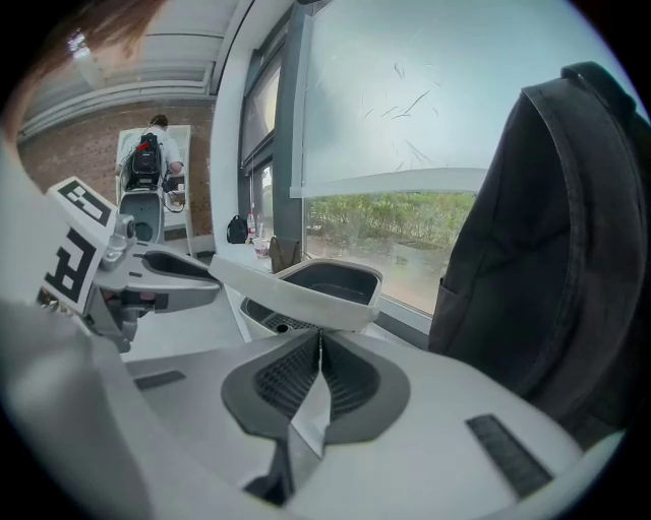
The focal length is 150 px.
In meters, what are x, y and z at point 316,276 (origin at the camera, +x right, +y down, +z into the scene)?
(-0.018, 0.049, 0.363)

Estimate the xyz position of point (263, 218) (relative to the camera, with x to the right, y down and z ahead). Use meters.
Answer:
(-0.491, -0.304, 1.180)

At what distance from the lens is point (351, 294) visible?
13.31 inches

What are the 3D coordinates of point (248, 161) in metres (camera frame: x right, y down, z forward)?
(-0.590, -0.736, 1.017)

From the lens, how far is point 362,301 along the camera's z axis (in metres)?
0.316

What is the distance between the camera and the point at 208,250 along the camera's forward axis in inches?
79.26

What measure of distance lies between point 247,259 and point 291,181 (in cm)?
56.1

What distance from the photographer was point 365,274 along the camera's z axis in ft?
1.053

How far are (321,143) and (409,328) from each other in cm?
68.4

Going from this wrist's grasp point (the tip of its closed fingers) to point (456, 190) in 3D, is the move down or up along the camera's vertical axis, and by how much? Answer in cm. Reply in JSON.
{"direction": "up", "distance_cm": 19.5}

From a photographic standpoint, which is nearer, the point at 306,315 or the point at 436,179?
the point at 306,315

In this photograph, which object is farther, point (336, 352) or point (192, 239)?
point (192, 239)

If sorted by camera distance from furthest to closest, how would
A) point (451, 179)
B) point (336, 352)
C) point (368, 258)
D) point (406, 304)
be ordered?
point (368, 258) → point (406, 304) → point (451, 179) → point (336, 352)

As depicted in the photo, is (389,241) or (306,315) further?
(389,241)

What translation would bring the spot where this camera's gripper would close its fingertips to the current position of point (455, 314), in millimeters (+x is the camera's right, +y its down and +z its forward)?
(180, 24, 55)

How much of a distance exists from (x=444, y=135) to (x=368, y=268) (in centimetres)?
35.1

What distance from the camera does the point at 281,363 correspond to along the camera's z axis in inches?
2.66

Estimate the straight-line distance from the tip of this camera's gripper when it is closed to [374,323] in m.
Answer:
0.361

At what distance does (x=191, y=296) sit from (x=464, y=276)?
0.307 metres

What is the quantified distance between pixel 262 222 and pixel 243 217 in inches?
10.54

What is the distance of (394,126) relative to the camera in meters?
0.313

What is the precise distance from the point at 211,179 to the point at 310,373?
5.323ft

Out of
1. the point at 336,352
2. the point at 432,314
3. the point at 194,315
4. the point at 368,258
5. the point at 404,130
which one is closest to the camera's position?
the point at 336,352

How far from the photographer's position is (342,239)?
570 millimetres

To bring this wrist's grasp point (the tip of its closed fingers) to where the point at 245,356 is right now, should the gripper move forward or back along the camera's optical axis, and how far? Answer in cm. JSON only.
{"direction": "back", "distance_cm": 4.4}

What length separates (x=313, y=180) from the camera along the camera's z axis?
60.2cm

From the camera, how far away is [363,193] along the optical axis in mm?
445
